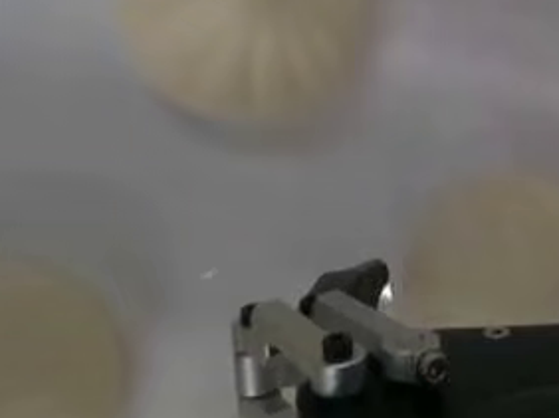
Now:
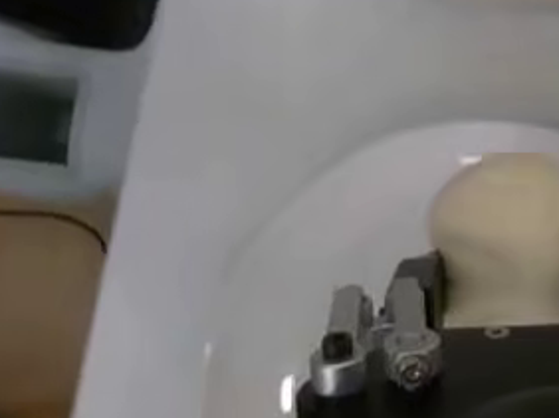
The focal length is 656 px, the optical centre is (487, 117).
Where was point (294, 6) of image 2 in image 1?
out of view
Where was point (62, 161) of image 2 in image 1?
out of view
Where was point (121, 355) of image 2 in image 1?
out of view
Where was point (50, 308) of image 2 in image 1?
out of view
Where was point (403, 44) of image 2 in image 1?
out of view
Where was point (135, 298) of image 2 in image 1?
out of view
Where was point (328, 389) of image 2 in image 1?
on the gripper
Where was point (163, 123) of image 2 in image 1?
out of view
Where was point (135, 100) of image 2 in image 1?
out of view
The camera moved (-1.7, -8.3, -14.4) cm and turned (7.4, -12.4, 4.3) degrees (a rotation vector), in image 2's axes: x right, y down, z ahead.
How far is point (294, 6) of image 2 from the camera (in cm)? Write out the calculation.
In image 1: out of view, so can't triangulate
Depth ≈ 41.5 cm
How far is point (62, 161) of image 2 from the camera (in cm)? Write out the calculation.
In image 1: out of view, so can't triangulate
Depth ≈ 87.3 cm
